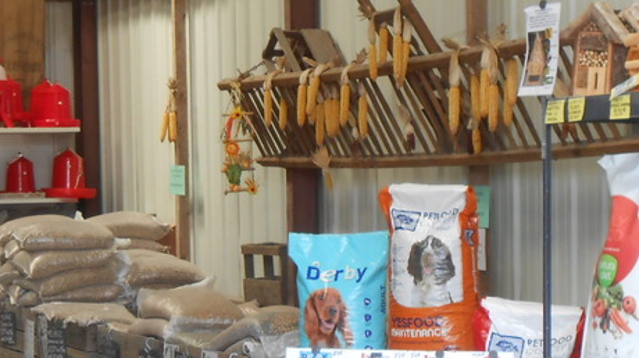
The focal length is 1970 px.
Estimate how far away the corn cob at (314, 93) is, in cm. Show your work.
Endpoints: (316, 65), (309, 122)
True size ≈ 30.3 cm
Size in the image = √((316 - 309)² + (122 - 65)²) = 57 px
Depth = focal length × true size / size in the image = 1970 × 30.3 / 57 = 1047.2 cm
